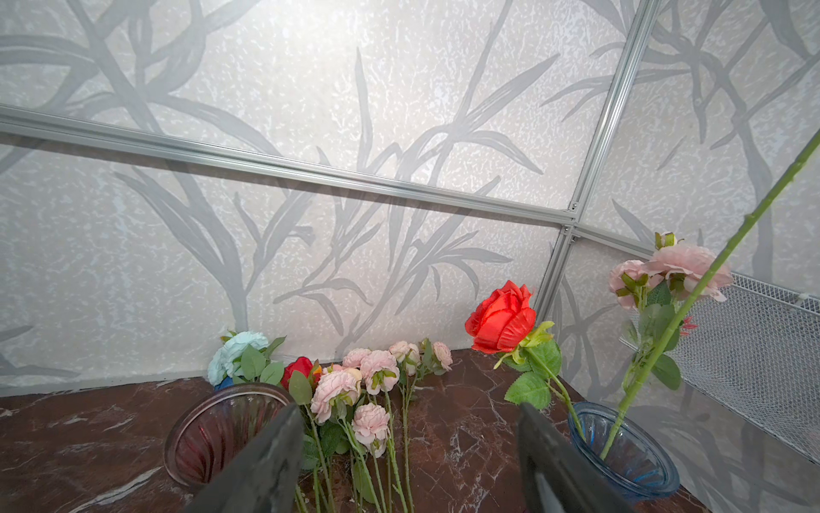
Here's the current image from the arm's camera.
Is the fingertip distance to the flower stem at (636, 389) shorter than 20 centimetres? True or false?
False.
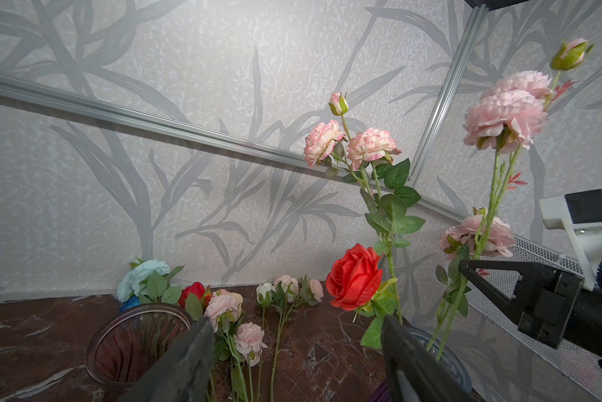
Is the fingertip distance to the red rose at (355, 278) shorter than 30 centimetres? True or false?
True.
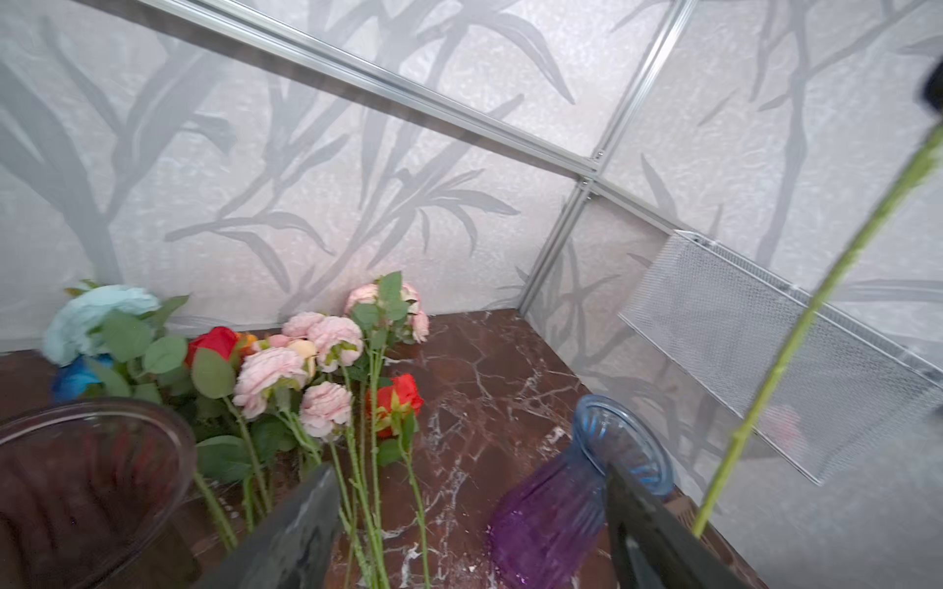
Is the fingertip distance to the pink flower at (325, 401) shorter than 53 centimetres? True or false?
True.
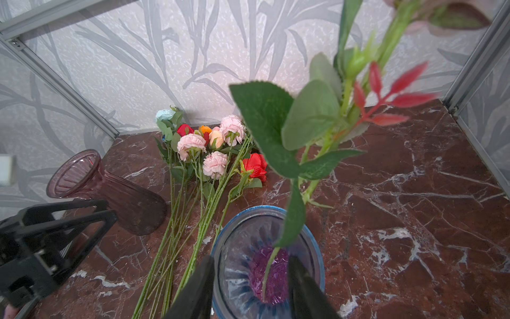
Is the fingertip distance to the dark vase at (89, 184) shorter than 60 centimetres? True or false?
True.
